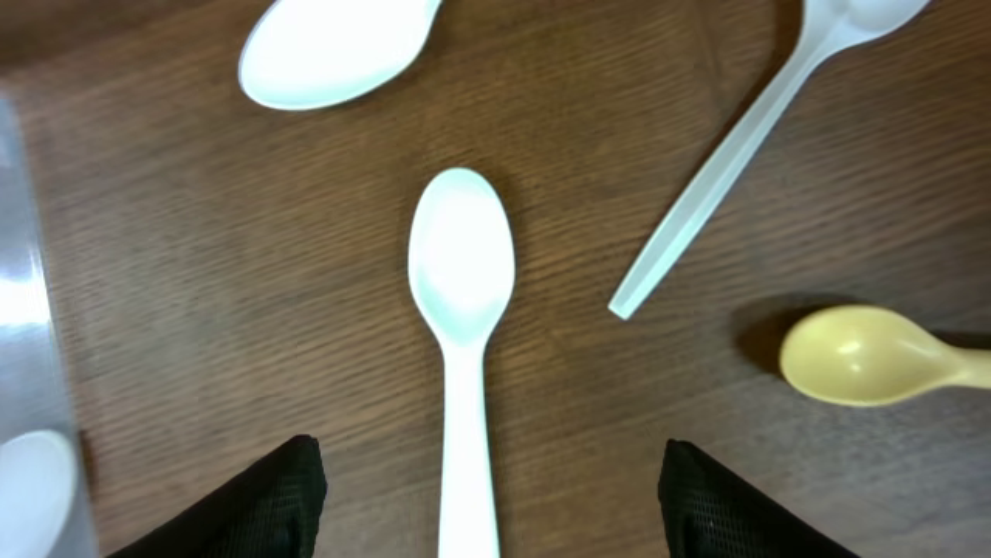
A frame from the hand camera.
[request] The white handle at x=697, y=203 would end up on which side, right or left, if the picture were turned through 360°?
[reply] Right.
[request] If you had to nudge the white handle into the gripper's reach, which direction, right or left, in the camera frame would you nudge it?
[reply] Left.
